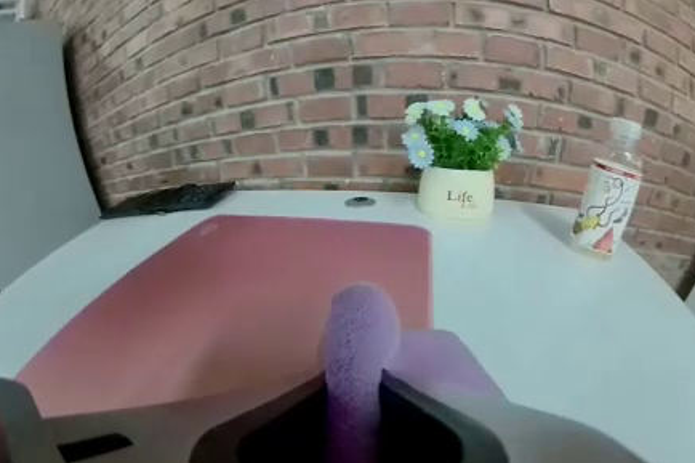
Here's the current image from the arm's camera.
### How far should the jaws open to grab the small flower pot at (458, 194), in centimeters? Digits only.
7.0

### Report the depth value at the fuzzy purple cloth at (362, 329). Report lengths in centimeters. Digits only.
9.7

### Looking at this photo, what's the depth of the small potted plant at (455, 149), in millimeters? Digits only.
316

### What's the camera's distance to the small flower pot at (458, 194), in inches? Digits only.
13.3

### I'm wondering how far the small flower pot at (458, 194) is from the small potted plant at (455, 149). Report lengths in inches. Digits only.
2.6

